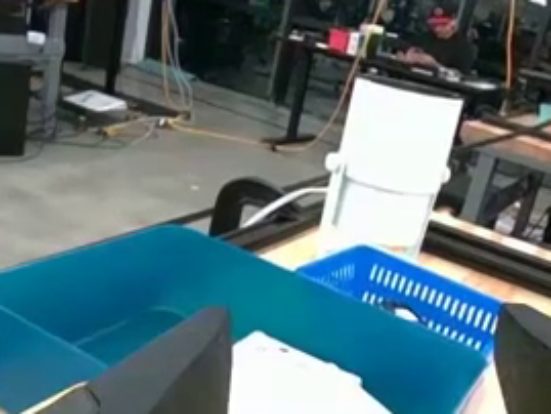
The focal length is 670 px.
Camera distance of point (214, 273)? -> 1.6 feet
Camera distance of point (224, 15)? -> 15.3 feet
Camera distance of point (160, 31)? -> 15.8 feet
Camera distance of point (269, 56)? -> 15.1 feet
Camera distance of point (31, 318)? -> 1.3 feet
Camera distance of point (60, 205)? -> 9.4 feet
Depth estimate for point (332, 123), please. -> 14.9 feet
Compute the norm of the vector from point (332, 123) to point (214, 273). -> 13.5 feet
